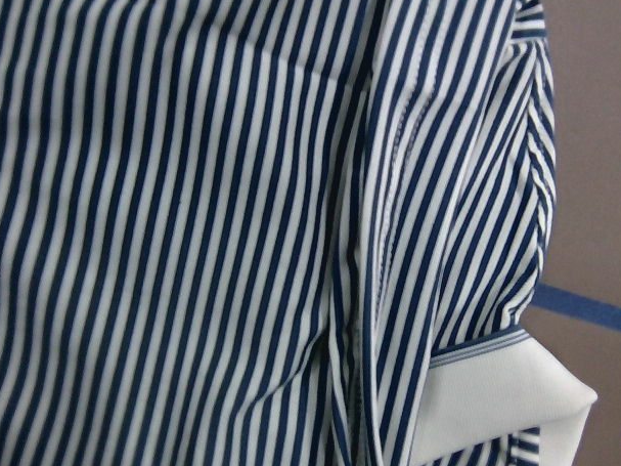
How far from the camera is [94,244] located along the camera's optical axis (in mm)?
150

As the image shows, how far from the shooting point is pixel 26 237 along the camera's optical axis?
0.145 m

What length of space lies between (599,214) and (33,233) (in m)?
0.209

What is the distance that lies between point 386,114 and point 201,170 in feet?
0.213

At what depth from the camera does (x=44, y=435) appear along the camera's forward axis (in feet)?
0.495

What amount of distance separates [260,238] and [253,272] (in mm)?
12

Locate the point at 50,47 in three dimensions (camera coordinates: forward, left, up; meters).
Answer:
(0.143, 0.079, 0.056)

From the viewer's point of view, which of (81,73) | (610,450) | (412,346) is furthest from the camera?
(610,450)

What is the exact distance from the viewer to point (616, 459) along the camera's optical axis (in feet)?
0.658

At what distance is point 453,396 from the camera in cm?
17.3

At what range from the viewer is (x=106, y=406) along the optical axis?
0.152 meters

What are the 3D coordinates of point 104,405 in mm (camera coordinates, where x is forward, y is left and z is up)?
(152, 66, -56)

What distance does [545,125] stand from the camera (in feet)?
0.597

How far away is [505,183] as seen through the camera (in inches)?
7.02

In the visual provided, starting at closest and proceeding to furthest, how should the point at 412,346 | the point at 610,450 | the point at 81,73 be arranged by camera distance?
the point at 81,73 < the point at 412,346 < the point at 610,450

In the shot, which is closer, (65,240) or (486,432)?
(65,240)

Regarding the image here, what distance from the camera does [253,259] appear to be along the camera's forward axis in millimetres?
160

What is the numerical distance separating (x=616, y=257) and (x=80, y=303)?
0.206m

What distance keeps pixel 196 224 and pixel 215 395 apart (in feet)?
0.192

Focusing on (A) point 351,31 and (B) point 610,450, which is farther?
(B) point 610,450

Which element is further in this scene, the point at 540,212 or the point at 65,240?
the point at 540,212

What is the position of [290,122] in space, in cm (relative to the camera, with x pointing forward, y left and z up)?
(15.9, 0.7, 3.7)

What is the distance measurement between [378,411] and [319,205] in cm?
7.6
